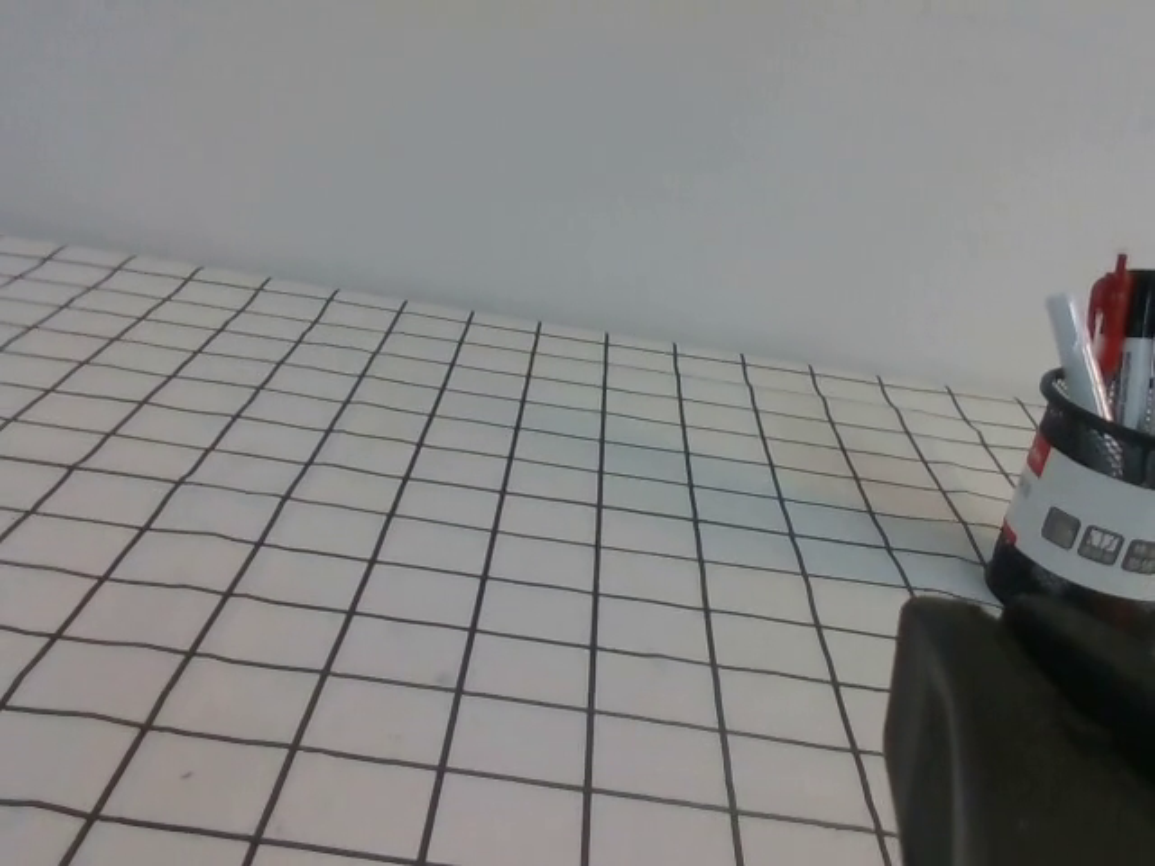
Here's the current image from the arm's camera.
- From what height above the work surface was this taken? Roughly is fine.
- 26 cm
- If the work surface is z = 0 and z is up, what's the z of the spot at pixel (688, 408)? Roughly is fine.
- 0 cm
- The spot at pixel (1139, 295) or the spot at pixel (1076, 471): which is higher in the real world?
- the spot at pixel (1139, 295)
